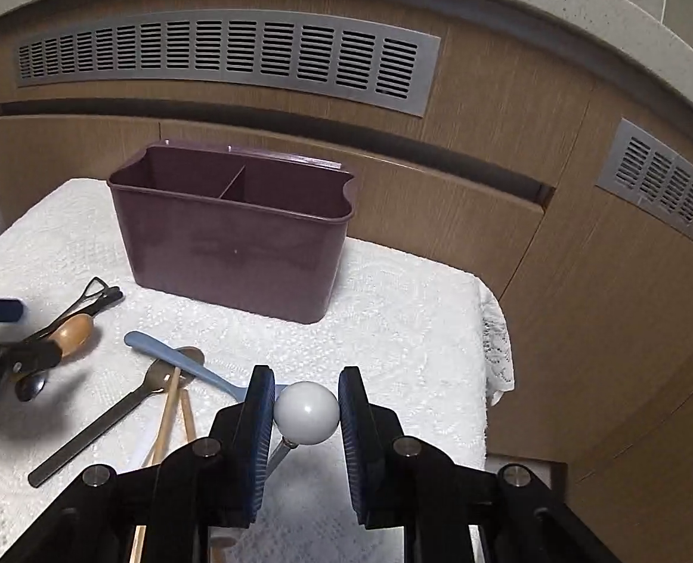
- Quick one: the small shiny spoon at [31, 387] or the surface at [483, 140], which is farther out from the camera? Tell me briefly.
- Probably the surface at [483, 140].
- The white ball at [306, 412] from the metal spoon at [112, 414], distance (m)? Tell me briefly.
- The distance is about 0.177 metres.
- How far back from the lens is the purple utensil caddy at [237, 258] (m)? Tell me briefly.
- 0.257 metres.
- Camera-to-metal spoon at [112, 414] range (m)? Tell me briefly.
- I'd estimate 0.199 metres.
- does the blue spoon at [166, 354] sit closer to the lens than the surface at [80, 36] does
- yep
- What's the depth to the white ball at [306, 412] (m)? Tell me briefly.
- Depth: 0.108 metres.
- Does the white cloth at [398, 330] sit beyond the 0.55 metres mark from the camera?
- nope
